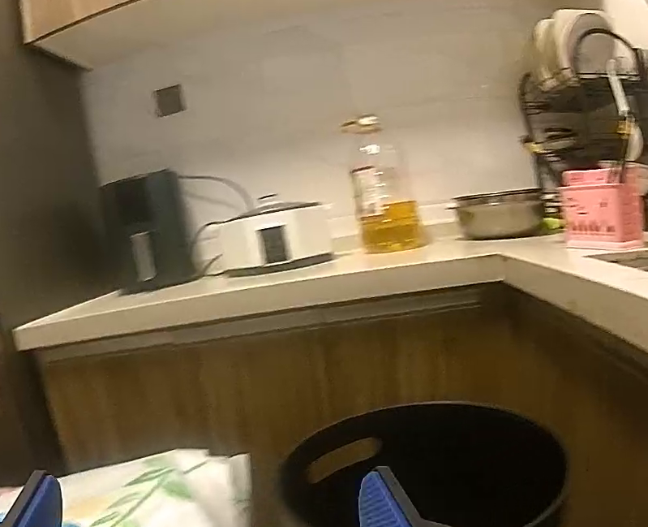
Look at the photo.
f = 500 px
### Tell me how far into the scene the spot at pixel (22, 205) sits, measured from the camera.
101.4 centimeters

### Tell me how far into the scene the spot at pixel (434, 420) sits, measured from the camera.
44.6 centimeters

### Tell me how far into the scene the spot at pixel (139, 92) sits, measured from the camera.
143.2 centimeters

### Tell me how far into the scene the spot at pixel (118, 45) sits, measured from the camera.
130.8 centimeters

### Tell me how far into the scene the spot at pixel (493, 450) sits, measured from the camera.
41.5 centimeters

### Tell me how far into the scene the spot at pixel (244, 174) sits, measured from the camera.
143.6 centimeters

